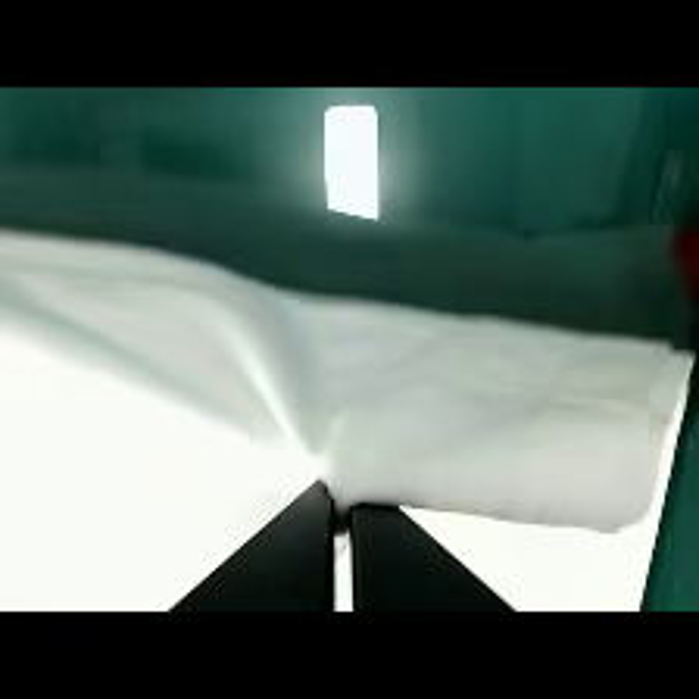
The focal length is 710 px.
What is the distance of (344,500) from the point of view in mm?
151

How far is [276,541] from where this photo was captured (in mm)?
128

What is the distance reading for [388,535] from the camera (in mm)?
131

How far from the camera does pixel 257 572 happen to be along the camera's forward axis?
116 mm

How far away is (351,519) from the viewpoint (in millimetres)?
147

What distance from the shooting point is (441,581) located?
0.366 ft

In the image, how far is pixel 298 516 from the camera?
0.141 meters

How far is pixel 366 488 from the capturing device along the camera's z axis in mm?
159
